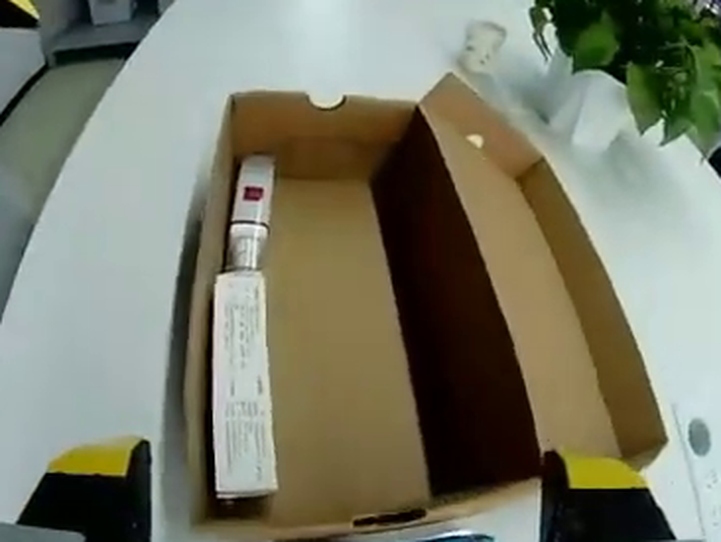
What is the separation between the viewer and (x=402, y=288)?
31.1cm

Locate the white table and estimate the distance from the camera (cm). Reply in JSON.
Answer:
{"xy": [85, 320], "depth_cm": 24.5}

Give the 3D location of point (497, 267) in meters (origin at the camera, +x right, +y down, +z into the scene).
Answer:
(0.080, -0.002, 0.236)

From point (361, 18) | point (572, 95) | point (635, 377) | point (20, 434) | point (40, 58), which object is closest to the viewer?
point (20, 434)

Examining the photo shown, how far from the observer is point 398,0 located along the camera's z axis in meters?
0.808

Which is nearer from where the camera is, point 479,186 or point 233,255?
point 233,255

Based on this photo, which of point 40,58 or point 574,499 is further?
point 40,58

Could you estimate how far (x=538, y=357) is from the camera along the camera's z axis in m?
0.217

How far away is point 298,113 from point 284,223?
9.0 cm

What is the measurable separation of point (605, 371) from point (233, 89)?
19.02 inches

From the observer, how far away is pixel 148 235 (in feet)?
0.981

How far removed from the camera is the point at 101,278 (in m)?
0.267

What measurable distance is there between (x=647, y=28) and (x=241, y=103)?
46.6 centimetres

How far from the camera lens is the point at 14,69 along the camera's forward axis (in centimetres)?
138.6

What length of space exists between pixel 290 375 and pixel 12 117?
2.238 metres

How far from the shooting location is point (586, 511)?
0.070 meters

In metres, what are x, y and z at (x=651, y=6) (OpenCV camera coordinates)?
(0.345, -0.304, 0.324)

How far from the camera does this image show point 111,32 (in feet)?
5.795
